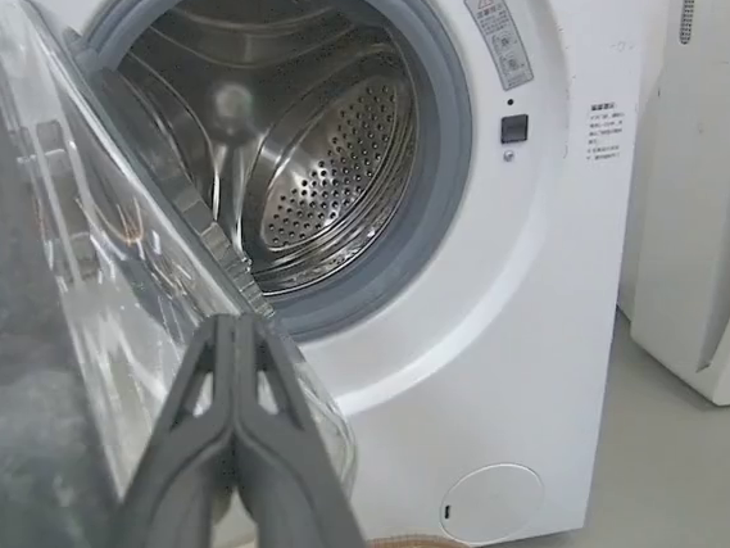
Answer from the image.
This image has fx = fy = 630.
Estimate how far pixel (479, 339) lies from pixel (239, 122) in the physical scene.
That's roughly 45.6 cm.
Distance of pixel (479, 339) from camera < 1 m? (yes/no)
yes
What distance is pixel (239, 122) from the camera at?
Close to 84.6 cm.
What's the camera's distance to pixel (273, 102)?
Looks like 85.0 cm.
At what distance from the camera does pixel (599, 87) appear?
It's roughly 53.2 cm from the lens.
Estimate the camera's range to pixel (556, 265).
It's roughly 58.7 cm from the lens.
